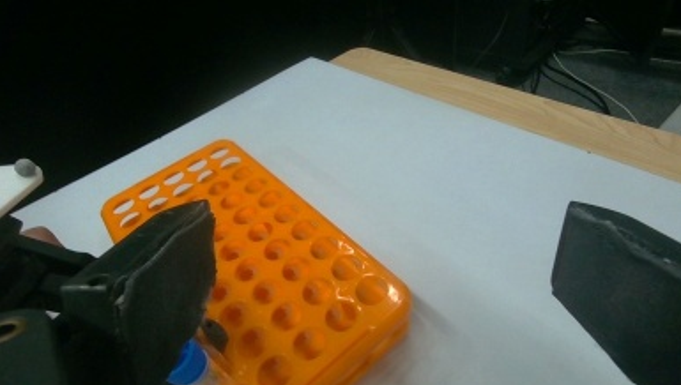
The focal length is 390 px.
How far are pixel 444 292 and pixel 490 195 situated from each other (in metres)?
0.10

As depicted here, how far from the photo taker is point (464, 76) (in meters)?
0.51

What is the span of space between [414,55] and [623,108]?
0.78 meters

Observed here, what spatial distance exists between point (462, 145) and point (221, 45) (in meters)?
0.99

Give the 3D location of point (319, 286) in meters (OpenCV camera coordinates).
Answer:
(-0.012, 0.057, 0.229)

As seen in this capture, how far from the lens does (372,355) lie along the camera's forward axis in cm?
21.3

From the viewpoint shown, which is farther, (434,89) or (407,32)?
(407,32)

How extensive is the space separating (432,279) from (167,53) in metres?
1.03

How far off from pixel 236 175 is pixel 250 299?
12.8cm

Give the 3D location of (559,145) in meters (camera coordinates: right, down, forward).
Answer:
(0.204, -0.043, 0.353)

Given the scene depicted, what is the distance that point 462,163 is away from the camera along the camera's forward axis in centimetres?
35.8

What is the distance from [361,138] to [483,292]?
0.21m

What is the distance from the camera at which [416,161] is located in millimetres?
371

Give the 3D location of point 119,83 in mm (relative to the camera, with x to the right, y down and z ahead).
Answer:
(-560, -276, 978)

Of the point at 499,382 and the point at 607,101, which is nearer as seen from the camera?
the point at 499,382

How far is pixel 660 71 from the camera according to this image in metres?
1.49

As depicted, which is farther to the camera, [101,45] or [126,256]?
[101,45]

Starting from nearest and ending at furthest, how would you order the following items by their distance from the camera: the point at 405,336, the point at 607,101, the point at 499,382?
the point at 499,382 → the point at 405,336 → the point at 607,101

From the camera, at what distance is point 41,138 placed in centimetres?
90.9

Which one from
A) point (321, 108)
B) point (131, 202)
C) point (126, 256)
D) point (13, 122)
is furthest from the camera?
point (13, 122)

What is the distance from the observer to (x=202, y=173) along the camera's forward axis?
329 millimetres

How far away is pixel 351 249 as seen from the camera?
241mm

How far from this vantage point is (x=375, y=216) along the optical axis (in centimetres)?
32.7
